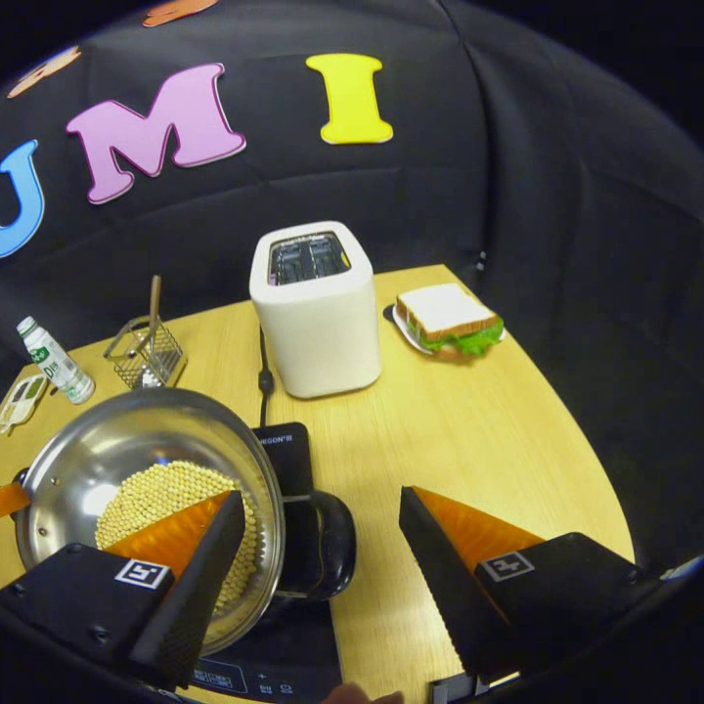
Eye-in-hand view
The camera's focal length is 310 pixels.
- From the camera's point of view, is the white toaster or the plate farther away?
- The plate.
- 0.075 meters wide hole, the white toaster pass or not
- Nope.
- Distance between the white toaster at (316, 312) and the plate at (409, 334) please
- 0.182 meters.
